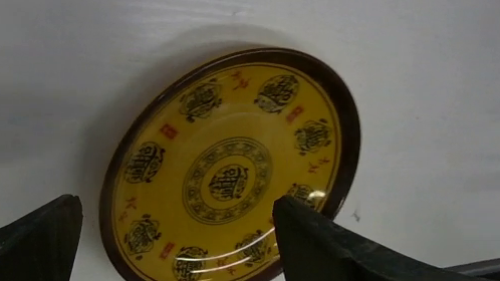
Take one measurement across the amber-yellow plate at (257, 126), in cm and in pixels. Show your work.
Physical span: about 14.6 cm
Edge pixels: (126, 280), (330, 68)
Span in pixels = sqrt((330 - 126)^2 + (280 - 68)^2) = 294 px
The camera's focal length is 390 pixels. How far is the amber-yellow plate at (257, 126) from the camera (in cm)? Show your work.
Depth = focal length * physical span / span in pixels = 390 * 14.6 / 294 = 19.4 cm
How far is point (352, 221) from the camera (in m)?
0.28
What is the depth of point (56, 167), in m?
0.17
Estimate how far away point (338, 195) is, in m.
0.24
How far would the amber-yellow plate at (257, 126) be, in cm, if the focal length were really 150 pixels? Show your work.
Depth = focal length * physical span / span in pixels = 150 * 14.6 / 294 = 7.4 cm
